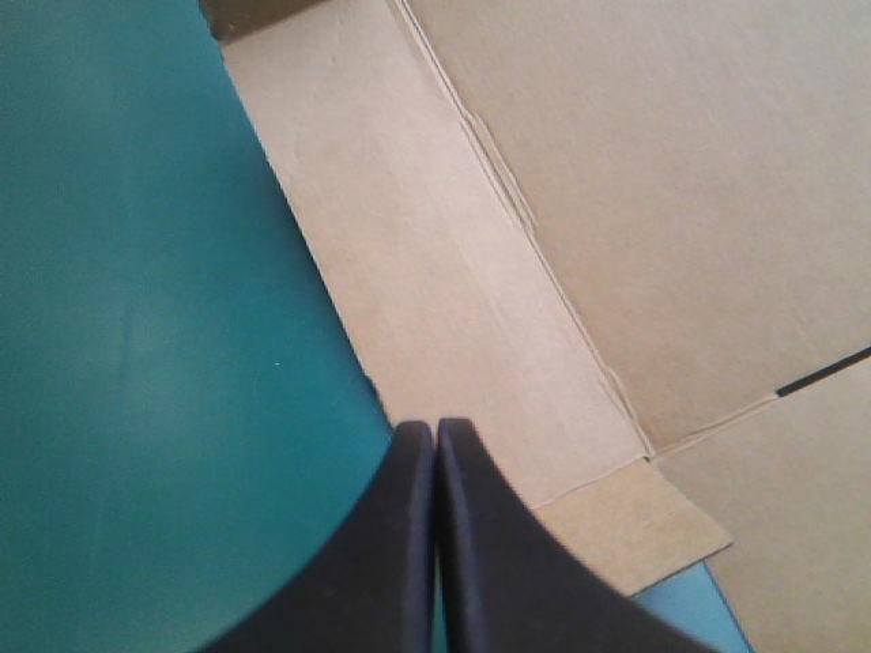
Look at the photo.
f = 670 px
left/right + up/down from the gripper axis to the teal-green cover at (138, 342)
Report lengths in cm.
Shift 15.6 centimetres to the left and 8.1 centimetres down.
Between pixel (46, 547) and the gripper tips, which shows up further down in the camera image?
In the camera image, pixel (46, 547) appears further down.
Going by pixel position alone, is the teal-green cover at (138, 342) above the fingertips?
Yes.
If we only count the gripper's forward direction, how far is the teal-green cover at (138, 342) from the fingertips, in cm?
23.0 centimetres or so.
